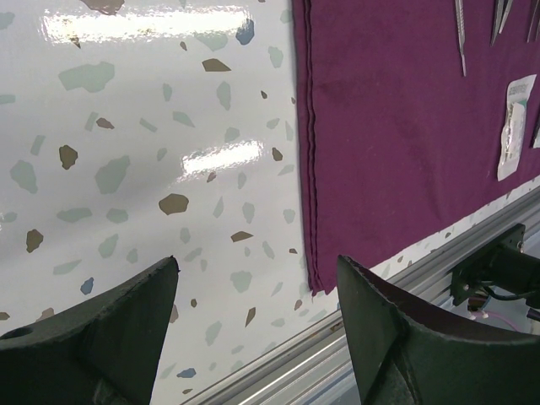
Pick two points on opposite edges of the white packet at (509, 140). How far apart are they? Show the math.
Actual size ≈ 13.0 cm
Edge pixels: (502, 179), (522, 78)
Apparent size = sqrt((522 - 502)^2 + (179 - 78)^2) = 103 px
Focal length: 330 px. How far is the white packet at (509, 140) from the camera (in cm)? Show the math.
Distance = focal length * actual size / apparent size = 330 * 13.0 / 103 = 41.7 cm
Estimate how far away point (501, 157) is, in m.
0.43
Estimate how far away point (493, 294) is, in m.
0.50
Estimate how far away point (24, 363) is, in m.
0.06
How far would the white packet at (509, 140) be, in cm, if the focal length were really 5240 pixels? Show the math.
Distance = focal length * actual size / apparent size = 5240 * 13.0 / 103 = 661.4 cm
